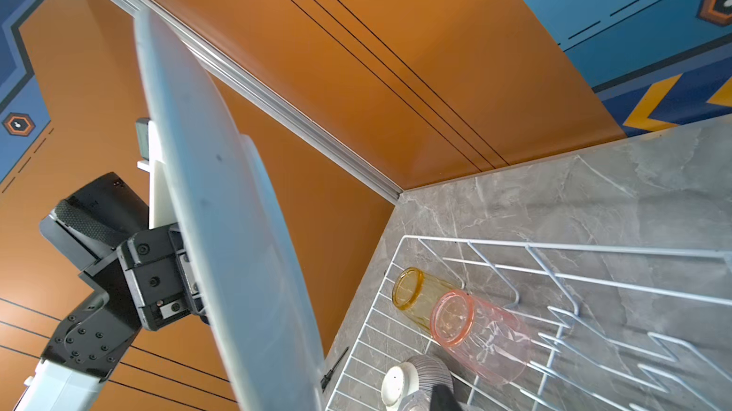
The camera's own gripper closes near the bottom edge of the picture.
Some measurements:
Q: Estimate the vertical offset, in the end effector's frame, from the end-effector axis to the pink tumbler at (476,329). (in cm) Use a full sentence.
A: The up/down offset of the pink tumbler at (476,329) from the tool axis, in the gripper's frame, is 16.2 cm down.
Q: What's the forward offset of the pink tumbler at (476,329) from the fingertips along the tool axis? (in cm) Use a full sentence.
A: The forward offset of the pink tumbler at (476,329) from the gripper's fingertips along the tool axis is 18.9 cm.
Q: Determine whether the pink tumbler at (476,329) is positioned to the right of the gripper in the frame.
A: yes
